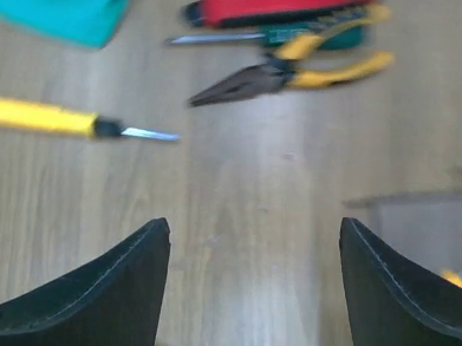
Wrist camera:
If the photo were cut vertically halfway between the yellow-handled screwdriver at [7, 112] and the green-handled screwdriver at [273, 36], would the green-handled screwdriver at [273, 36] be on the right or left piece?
Right
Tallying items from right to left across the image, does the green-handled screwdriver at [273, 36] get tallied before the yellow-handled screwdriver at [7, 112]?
Yes
